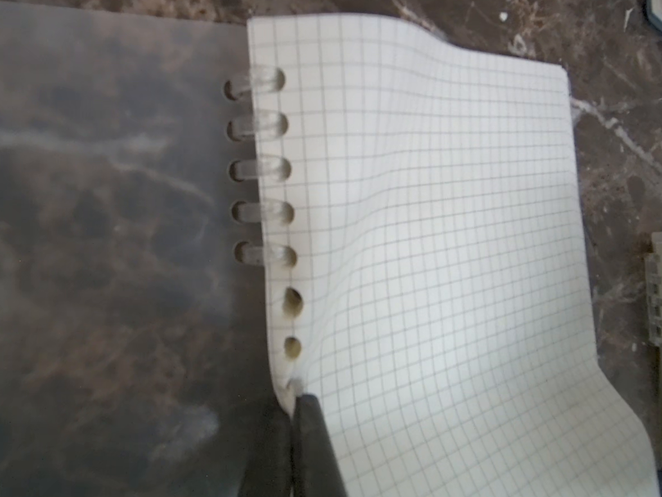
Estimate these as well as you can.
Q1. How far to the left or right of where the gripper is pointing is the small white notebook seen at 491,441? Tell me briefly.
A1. From here, 2.6 inches right.

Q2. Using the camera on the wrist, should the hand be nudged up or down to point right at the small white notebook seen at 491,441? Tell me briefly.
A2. It's down.

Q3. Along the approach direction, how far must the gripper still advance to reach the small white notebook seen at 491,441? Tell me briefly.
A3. Around 0.6 inches to go.

